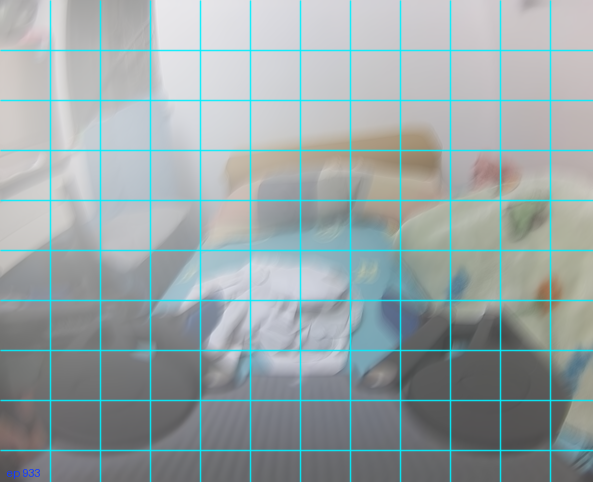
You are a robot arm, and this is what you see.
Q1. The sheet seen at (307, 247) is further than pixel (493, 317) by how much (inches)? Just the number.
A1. 22.7

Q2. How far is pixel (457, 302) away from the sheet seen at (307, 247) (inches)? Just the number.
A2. 14.8

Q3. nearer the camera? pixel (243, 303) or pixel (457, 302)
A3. pixel (457, 302)

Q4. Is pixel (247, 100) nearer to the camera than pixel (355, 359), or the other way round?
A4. pixel (355, 359)

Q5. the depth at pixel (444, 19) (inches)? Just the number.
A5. 30.7

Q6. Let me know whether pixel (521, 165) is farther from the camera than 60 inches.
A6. No.

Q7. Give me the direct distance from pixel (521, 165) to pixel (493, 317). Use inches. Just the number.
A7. 45.2

